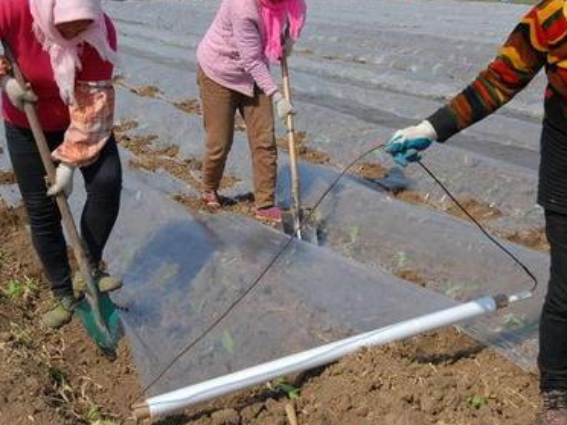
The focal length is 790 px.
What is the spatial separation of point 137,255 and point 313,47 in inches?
333

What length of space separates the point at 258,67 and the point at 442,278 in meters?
1.52

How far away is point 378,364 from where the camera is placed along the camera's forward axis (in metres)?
2.90

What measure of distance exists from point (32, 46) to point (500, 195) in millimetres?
2849

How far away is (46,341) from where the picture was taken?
342 cm

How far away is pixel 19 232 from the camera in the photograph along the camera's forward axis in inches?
182

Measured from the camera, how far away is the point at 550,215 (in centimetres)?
243

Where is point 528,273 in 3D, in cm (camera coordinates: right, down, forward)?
(98, 24, 318)

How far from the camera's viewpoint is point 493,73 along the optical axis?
8.21ft

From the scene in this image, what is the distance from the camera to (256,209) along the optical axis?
4.66 meters

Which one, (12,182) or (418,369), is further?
(12,182)

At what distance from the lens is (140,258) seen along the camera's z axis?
12.8ft

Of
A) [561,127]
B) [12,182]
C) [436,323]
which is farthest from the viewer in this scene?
[12,182]

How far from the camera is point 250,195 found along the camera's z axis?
5.16 m

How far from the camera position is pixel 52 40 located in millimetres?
2956

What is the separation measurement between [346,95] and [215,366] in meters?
5.45

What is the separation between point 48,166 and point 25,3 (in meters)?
0.62

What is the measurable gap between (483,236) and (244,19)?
173 centimetres

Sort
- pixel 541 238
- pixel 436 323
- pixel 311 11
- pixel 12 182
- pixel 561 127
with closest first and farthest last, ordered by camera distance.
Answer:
pixel 561 127 → pixel 436 323 → pixel 541 238 → pixel 12 182 → pixel 311 11

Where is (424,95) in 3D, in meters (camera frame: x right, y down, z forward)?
(1.47, -1.23, 8.29)

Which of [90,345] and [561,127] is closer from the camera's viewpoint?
[561,127]

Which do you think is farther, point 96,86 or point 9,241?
point 9,241

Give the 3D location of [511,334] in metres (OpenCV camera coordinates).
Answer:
(0.88, 0.47, 3.05)
